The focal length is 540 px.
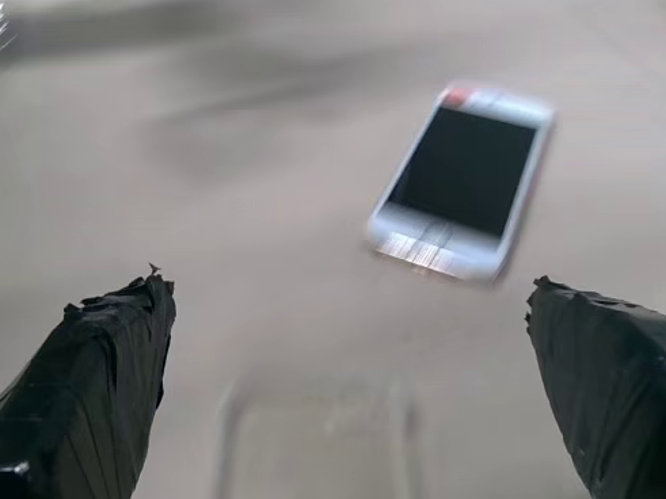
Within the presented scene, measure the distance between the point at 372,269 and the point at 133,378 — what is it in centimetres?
13.6

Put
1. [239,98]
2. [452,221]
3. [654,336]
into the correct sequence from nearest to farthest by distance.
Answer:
[654,336] → [452,221] → [239,98]

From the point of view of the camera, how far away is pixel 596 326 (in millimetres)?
81

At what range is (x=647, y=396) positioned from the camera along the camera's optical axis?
0.07 m

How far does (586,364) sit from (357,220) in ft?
0.47

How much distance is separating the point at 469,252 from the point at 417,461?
3.37 inches

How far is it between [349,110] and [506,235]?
4.02 inches

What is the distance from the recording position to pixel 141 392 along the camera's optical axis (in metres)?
0.08

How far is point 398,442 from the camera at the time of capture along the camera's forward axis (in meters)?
0.16

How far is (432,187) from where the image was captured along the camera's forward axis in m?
0.23

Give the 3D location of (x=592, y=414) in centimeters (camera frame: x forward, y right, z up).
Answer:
(8.1, 3.8, -2.5)

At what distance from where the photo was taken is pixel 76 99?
0.914 ft

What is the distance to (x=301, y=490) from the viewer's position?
0.15 metres

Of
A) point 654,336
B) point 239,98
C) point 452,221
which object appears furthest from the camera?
point 239,98

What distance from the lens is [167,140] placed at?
9.99 inches

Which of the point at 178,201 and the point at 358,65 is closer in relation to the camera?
the point at 178,201

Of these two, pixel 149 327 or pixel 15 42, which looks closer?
pixel 149 327

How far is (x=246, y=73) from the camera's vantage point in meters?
0.29

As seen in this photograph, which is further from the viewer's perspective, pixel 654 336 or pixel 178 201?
pixel 178 201

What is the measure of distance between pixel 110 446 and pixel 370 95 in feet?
0.78

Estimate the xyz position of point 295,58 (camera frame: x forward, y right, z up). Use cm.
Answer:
(29.8, -2.1, 10.6)

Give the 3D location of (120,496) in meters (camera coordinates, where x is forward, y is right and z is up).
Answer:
(0.071, -0.030, -0.034)
